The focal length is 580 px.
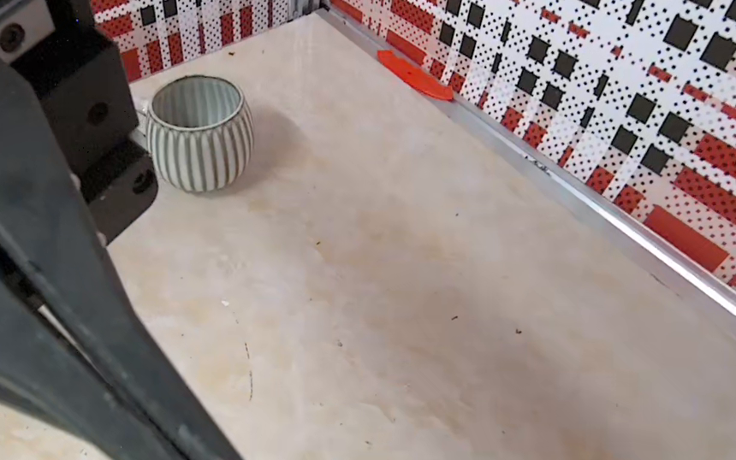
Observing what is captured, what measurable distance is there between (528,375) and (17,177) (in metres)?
0.425

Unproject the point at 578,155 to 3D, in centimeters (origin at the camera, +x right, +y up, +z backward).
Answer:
(19.8, 6.7, -64.3)

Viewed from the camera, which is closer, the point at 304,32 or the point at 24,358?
the point at 24,358

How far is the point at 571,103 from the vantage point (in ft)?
2.056

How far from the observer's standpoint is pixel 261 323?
0.454 meters

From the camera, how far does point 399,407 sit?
0.426 meters

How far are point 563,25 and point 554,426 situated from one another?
347 mm

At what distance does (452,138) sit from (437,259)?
0.157 meters

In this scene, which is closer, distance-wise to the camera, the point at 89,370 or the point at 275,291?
the point at 89,370

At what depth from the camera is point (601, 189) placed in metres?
0.638

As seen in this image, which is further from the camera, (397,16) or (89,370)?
(397,16)

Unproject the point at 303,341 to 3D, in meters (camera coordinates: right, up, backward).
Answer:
(-0.053, -0.083, -0.451)

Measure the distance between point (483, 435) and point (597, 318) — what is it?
5.61 inches

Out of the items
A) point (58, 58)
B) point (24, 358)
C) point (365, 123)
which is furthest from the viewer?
point (365, 123)

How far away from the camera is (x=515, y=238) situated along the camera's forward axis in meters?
0.551

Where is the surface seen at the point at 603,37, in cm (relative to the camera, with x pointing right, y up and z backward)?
(19.4, 15.6, -57.7)

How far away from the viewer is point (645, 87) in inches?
22.39

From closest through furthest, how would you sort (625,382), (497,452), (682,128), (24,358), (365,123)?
(24,358)
(497,452)
(625,382)
(682,128)
(365,123)

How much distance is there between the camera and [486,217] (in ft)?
1.850

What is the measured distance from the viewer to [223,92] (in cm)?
53.8

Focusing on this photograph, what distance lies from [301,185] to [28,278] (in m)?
0.480

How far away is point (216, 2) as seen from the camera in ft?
2.439

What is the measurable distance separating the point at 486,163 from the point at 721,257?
0.670ft
